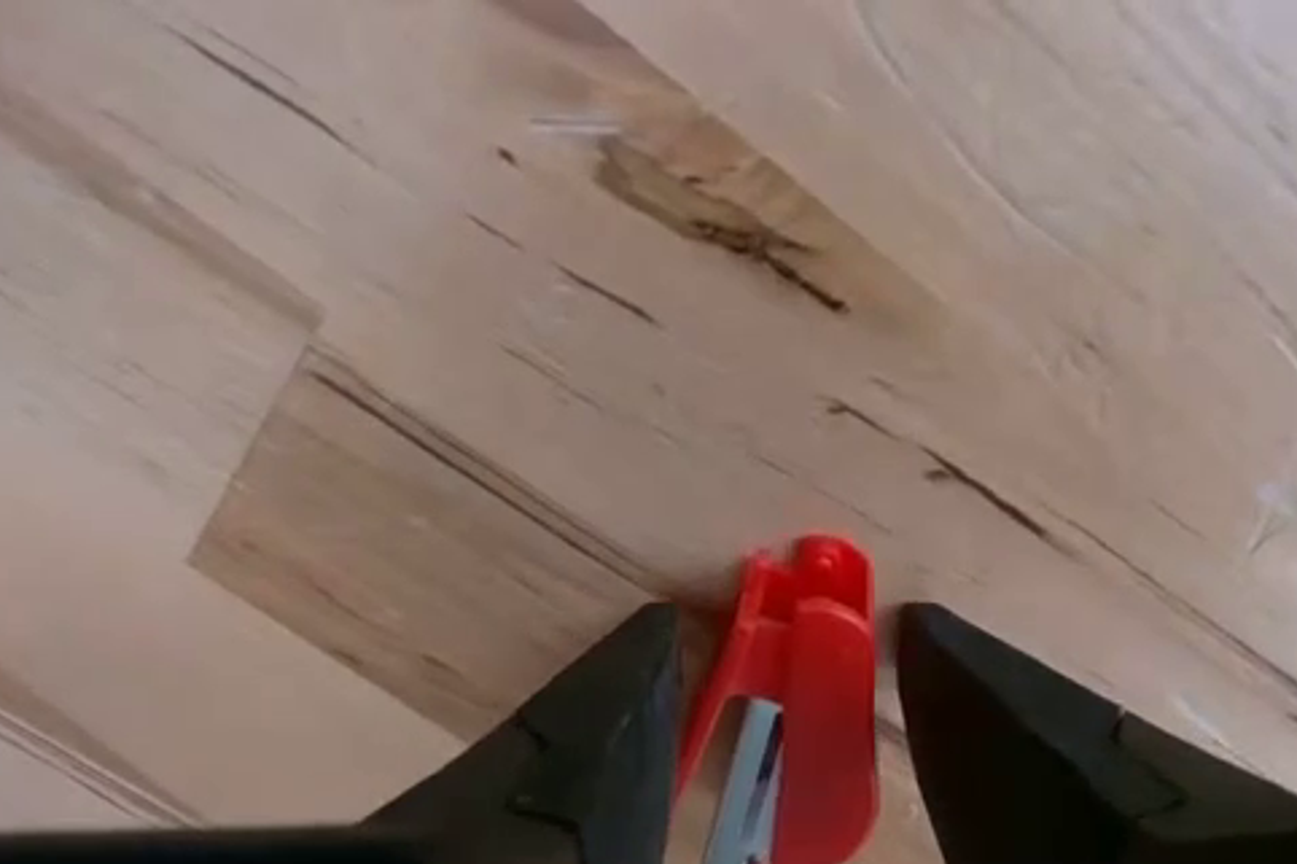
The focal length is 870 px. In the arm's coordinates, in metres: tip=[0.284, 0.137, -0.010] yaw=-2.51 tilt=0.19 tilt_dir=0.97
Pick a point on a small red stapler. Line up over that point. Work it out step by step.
Small red stapler: at (797, 714)
Spot straight below the gripper: (801, 632)
Error right in the image ≈ 0.001 m
Error up in the image ≈ -0.002 m
Image right, in the arm's axes = (cos(yaw), sin(yaw)) = (cos(-2.51), sin(-2.51)) = (-0.807, -0.590)
Image up, in the arm's axes = (-sin(yaw), cos(yaw)) = (0.590, -0.807)
Move = error right × image right + error up × image up = 0.001 × (-0.807, -0.590) + (-0.002) × (0.590, -0.807) = (-0.002, 0.001) m
New position = tip + move = (0.284, 0.137) + (-0.002, 0.001) = (0.282, 0.138) m
Distance to move = √((-0.002)² + 0.001²) = 0.002 m
Lined up to begin with (within 0.02 m)? 0.002 < 0.02, so yes
